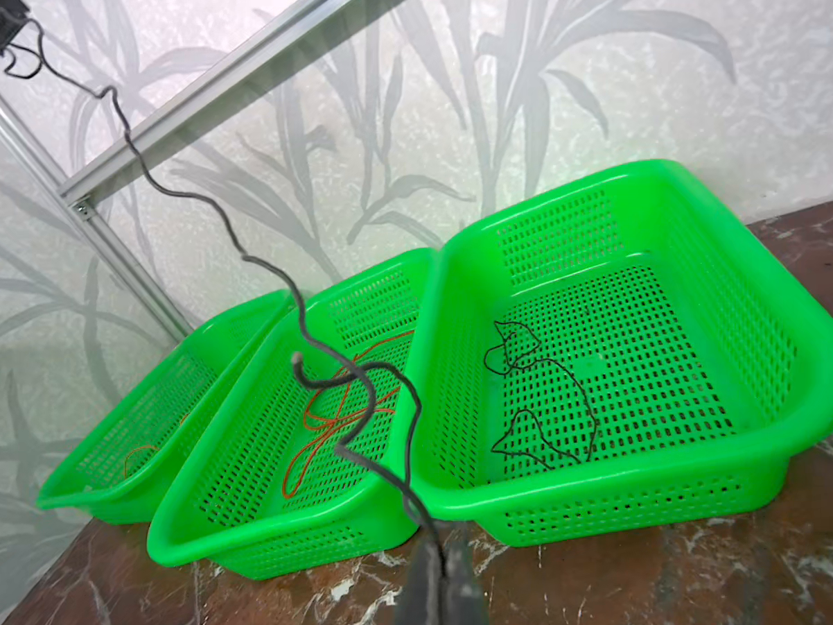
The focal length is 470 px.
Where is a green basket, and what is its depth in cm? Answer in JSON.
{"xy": [674, 361], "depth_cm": 39.6}
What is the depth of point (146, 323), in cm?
89.9
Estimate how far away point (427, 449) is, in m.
0.332
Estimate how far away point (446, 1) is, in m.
0.505
